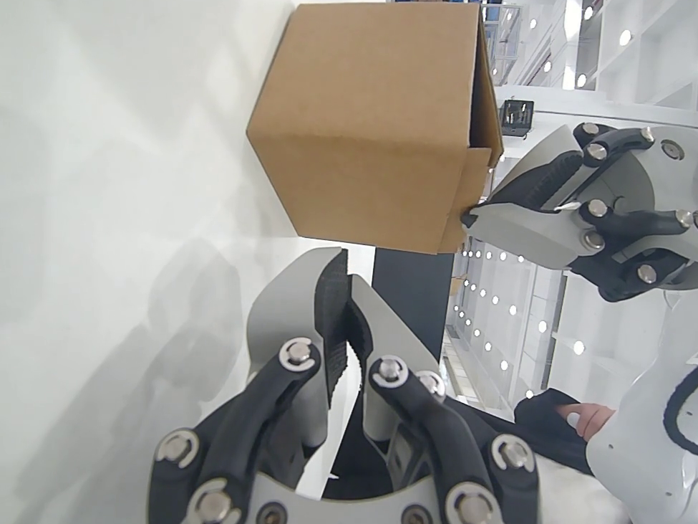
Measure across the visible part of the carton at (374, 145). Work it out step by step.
Physical size ≈ 11.0 cm
Edges: (374, 3), (374, 246)
Apparent size = 246 − 3 = 243 px
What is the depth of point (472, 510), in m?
0.056
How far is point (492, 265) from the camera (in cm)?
606.3
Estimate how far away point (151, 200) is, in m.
0.084
